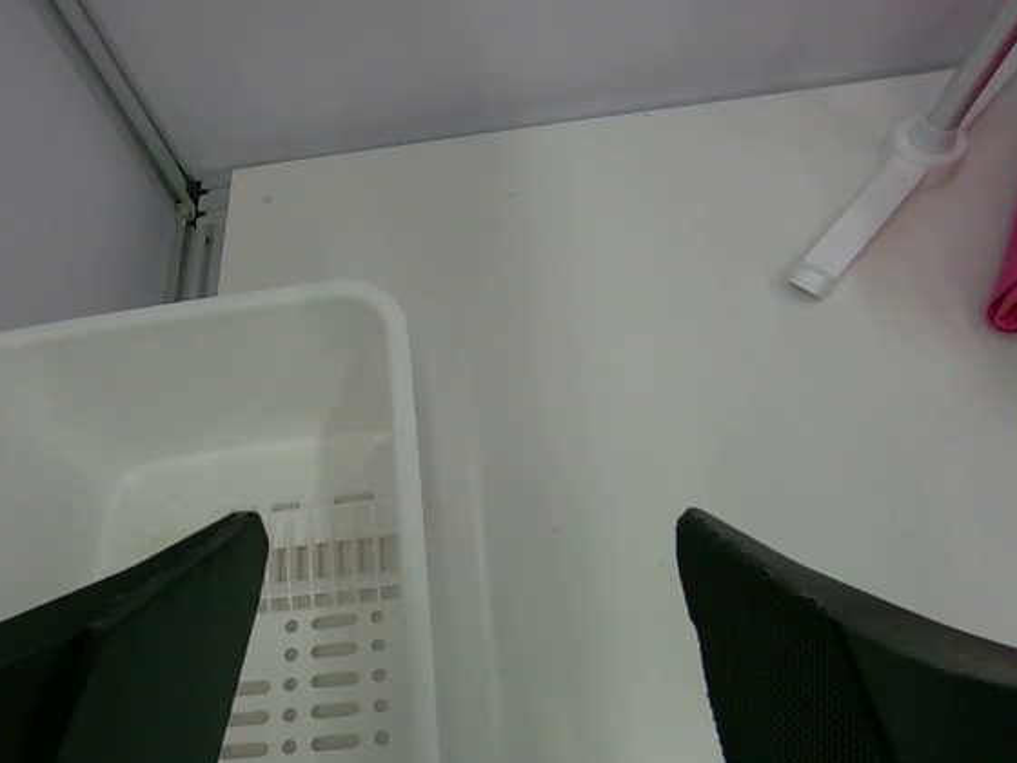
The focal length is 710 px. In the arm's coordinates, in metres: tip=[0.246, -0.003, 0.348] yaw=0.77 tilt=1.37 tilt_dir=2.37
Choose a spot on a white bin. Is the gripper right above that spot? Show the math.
White bin: at (160, 331)
Going straight down, the gripper lands at: (532, 722)
Gap right in the image ≈ -0.202 m
Gap up in the image ≈ 0.194 m
Image right, in the arm's axes = (cos(yaw), sin(yaw)) = (cos(0.77), sin(0.77)) = (0.718, 0.696)
Image up, in the arm's axes = (-sin(yaw), cos(yaw)) = (-0.696, 0.718)
Move = gap right · image right + gap up · image up = -0.202 · (0.718, 0.696) + 0.194 · (-0.696, 0.718) = (-0.280, -0.001) m
New position = tip + move = (0.246, -0.003) + (-0.280, -0.001) = (-0.034, -0.004) m
Length of the move = √((-0.280)² + (-0.001)²) = 0.280 m
Lined up (within 0.02 m)? 0.280 ≥ 0.02, so no
